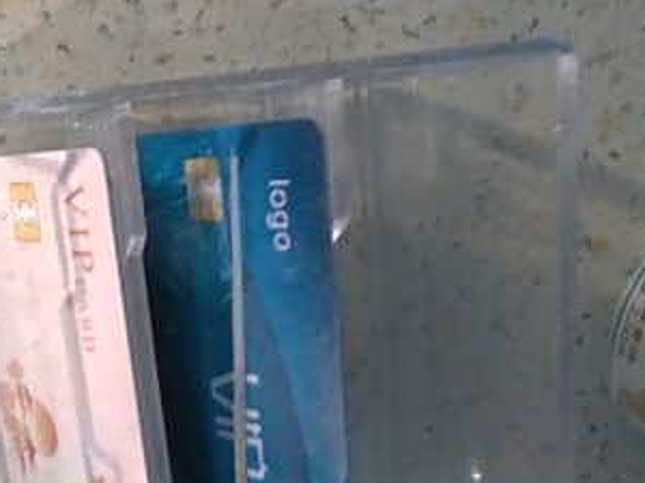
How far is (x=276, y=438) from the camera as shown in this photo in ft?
0.486

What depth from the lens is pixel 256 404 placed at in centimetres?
14.8

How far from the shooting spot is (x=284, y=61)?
185 mm

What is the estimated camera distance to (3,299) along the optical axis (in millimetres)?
169

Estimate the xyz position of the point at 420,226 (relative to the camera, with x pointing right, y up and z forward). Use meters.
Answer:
(0.021, 0.003, 0.193)

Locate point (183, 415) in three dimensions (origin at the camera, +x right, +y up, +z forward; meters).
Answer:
(-0.027, -0.034, 0.160)

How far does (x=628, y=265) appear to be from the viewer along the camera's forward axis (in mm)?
198

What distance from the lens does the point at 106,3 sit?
18.0cm

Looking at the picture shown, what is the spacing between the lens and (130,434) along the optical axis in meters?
0.148

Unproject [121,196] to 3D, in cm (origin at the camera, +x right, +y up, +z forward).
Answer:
(-3.3, 0.7, 13.7)

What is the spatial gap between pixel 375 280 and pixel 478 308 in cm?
2.5

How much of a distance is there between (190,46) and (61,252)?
0.057 metres

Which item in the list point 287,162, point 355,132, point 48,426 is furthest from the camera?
point 355,132

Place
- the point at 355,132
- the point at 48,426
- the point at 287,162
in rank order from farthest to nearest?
the point at 355,132 > the point at 48,426 > the point at 287,162

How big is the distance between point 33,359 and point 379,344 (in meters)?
0.078

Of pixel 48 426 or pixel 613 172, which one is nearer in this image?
pixel 48 426

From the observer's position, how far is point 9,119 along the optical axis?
17.6cm

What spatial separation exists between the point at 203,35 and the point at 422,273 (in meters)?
0.071

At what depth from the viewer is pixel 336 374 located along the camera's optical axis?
5.62 inches

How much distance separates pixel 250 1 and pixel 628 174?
0.091 metres

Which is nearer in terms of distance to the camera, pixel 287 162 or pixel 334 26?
pixel 287 162

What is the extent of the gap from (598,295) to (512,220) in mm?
27

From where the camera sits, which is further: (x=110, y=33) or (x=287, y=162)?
(x=110, y=33)
